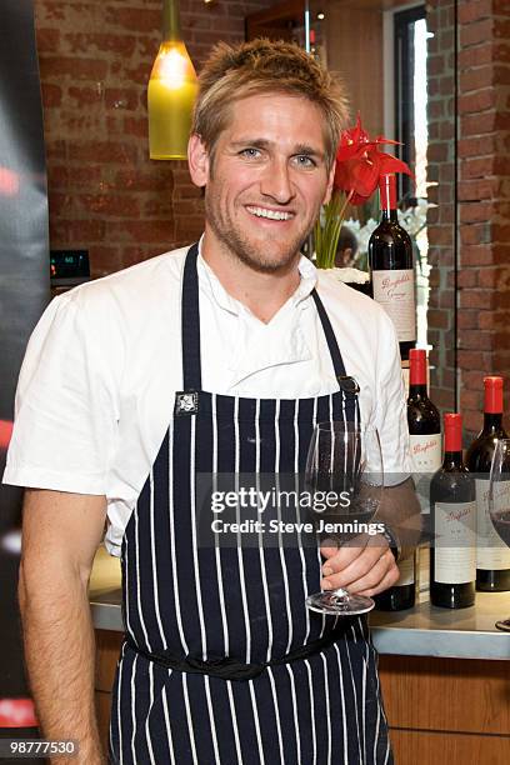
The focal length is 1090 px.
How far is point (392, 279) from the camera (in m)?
2.053
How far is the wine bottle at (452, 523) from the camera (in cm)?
182.0
